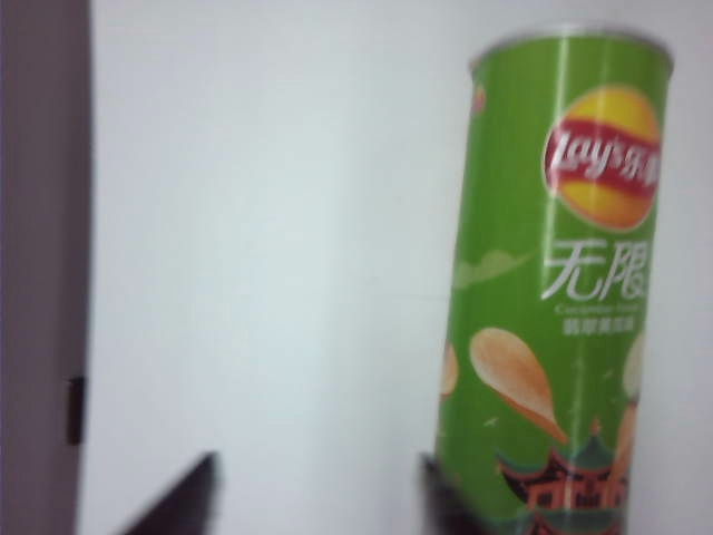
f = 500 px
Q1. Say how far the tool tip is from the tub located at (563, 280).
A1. That's about 0.083 m.

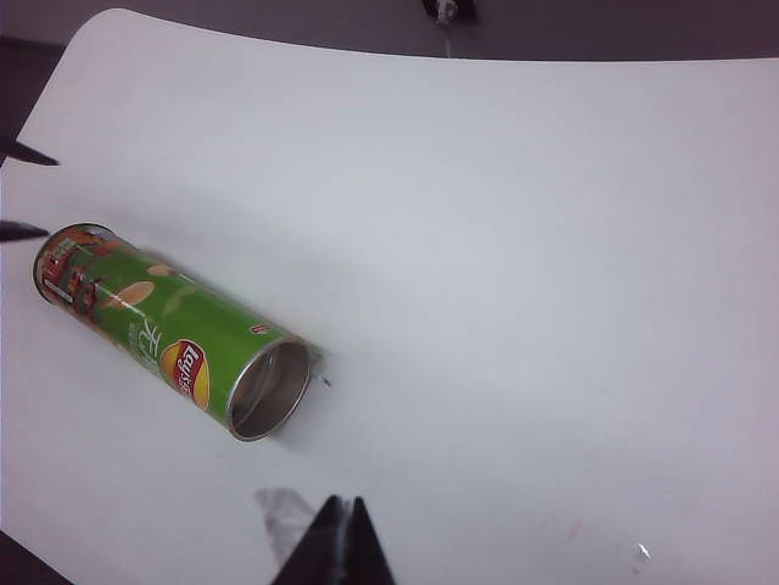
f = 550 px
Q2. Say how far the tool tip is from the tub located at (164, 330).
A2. That's about 0.270 m.

